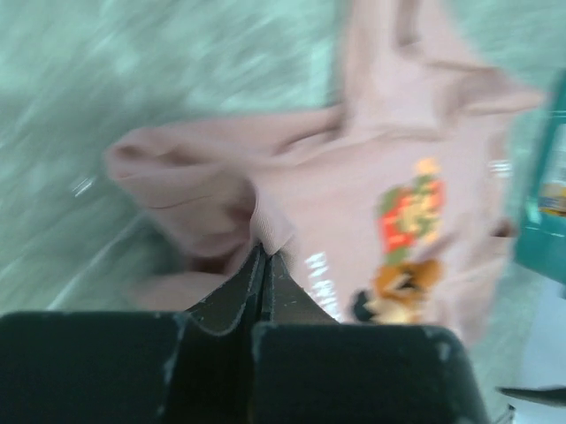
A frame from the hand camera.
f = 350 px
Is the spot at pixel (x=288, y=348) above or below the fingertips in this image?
below
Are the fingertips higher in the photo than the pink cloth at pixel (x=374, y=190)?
no
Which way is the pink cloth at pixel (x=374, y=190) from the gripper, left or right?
right
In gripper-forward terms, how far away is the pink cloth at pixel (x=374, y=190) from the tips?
roughly 12.3cm
